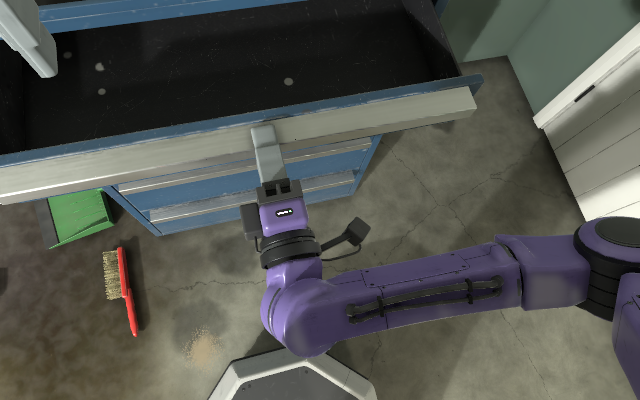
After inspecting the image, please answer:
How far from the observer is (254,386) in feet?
3.383

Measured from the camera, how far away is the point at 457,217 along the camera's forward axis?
1.497 m

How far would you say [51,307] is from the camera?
4.192 ft

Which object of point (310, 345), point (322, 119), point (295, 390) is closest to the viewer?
point (310, 345)

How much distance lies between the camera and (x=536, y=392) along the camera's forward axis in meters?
1.327

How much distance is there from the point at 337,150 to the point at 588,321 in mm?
1102

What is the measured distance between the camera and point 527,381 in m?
1.335

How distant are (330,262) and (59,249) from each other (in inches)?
34.31

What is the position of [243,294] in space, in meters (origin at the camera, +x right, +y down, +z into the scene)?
(-0.246, 0.303, 1.342)

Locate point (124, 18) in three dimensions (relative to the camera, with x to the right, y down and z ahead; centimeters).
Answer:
(-24.5, -22.8, 52.4)

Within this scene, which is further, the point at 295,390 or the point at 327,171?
the point at 327,171

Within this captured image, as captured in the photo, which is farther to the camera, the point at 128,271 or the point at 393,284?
the point at 128,271

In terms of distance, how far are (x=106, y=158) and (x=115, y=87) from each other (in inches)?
7.23

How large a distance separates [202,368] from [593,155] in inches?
57.65

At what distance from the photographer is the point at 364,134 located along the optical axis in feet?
1.759

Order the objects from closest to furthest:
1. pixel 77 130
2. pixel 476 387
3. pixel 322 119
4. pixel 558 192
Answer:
pixel 322 119, pixel 77 130, pixel 476 387, pixel 558 192

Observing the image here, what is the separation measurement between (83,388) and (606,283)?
134.4cm

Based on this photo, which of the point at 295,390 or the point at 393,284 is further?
the point at 295,390

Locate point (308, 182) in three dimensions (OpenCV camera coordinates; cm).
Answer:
(-3.3, -5.1, 121.3)

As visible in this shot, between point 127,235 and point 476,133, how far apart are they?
131.5 centimetres

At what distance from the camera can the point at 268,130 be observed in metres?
0.495

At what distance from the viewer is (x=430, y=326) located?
53.68 inches

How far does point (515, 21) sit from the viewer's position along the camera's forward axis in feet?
5.069
